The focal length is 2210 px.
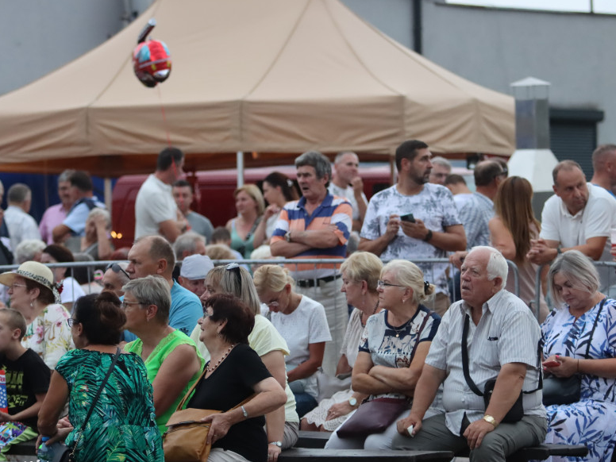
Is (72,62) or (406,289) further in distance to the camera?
(72,62)

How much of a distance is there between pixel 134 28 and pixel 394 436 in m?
14.4

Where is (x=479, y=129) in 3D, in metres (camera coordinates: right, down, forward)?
(1.76, -1.04, 22.64)

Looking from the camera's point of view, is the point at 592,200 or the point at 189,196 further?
the point at 189,196

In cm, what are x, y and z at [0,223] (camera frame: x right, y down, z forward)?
(-288, -7, 2064)

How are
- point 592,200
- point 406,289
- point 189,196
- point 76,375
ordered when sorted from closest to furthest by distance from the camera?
1. point 76,375
2. point 406,289
3. point 592,200
4. point 189,196

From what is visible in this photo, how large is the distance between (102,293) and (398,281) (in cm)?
227

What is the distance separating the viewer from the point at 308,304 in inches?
547

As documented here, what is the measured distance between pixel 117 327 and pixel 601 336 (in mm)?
3147

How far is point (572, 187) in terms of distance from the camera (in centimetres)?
1485

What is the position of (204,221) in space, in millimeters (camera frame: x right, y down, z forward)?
(-1025, -98, 21833)

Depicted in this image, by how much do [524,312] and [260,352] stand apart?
1449 millimetres

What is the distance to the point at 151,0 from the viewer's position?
38465mm

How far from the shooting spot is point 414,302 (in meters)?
12.3

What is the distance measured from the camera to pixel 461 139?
22.3m

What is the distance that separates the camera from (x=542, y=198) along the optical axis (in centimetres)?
1924

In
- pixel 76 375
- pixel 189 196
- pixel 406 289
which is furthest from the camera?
pixel 189 196

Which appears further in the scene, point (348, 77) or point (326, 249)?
point (348, 77)

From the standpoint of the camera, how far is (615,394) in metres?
12.0

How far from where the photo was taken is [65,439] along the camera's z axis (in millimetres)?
10633

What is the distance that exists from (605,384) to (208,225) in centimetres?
1029

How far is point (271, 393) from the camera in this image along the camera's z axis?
403 inches

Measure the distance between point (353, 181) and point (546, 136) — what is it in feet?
6.45
